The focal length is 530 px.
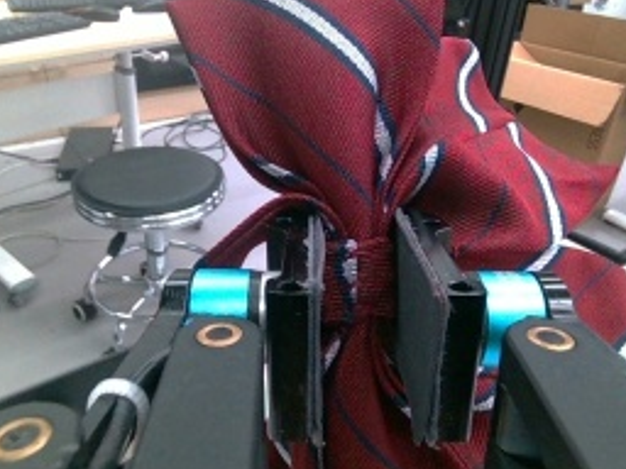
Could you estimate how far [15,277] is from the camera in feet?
4.530

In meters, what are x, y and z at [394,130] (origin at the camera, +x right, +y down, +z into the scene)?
(0.015, -0.018, 0.094)

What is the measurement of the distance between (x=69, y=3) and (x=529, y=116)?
1.529 m

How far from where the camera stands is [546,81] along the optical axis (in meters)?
1.758

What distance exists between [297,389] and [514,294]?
36mm

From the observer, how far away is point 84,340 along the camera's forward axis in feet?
4.220

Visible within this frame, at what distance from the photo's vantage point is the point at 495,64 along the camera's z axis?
1348 millimetres

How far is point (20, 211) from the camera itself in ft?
5.799

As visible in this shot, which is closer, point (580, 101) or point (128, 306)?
point (128, 306)

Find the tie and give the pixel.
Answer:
(324, 94)

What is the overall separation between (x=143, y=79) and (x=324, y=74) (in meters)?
2.467

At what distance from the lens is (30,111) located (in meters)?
1.560

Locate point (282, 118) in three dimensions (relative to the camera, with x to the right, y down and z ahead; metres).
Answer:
(-0.005, -0.020, 0.093)

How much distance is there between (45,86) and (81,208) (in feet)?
2.435

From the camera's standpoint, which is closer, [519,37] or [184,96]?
[519,37]

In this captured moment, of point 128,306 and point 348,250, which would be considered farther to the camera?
point 128,306

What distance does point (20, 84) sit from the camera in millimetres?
1507

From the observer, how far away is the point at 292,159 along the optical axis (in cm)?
9.5
